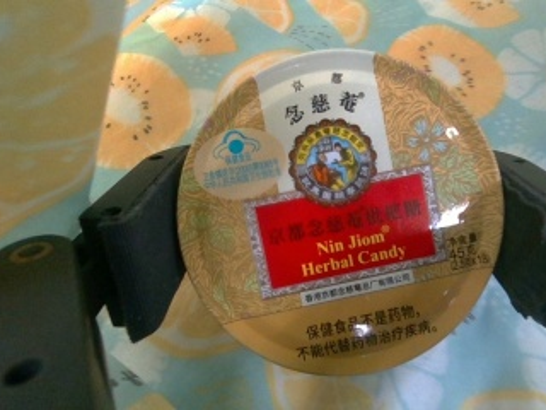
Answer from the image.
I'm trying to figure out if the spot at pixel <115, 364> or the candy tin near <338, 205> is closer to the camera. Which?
The candy tin near <338, 205>, by the look of it.

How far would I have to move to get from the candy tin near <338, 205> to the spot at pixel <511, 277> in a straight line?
My estimate is 3.9 cm.

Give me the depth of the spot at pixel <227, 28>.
Maybe 14.9 cm.

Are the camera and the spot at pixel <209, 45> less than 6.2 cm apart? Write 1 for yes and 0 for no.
0

